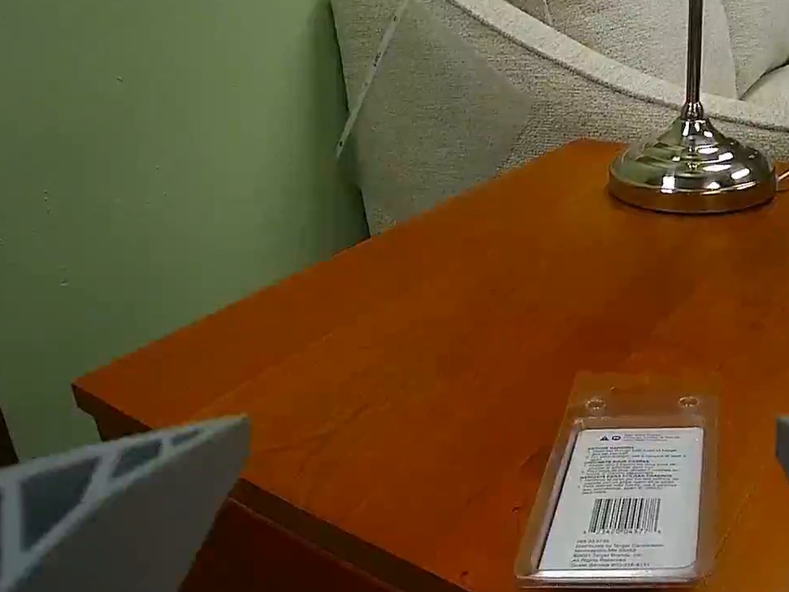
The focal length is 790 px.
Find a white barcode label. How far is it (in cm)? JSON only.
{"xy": [624, 522], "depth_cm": 29.6}
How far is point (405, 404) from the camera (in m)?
0.410
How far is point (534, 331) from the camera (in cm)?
48.0
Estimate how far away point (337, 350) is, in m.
0.468
